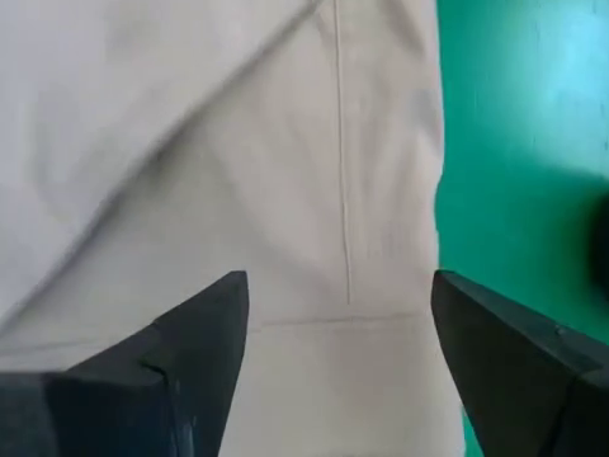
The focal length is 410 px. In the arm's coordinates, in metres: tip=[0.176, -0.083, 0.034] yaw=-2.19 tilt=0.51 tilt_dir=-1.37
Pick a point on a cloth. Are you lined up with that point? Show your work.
Cloth: pixel (281, 191)
Where the gripper would land: (287, 281)
Offset right in the image ≈ -0.004 m
Offset up in the image ≈ 0.033 m
Image right, in the arm's axes = (cos(yaw), sin(yaw)) = (cos(-2.19), sin(-2.19)) = (-0.580, -0.814)
Image up, in the arm's axes = (-sin(yaw), cos(yaw)) = (0.814, -0.580)
Move = offset right × image right + offset up × image up = -0.004 × (-0.580, -0.814) + 0.033 × (0.814, -0.580) = (0.029, -0.016) m
Target = tip + move = (0.176, -0.083) + (0.029, -0.016) = (0.205, -0.099) m
Distance to move = √(0.029² + (-0.016)²) = 0.033 m
Lined up (within 0.02 m)? 0.033 ≥ 0.02, so no
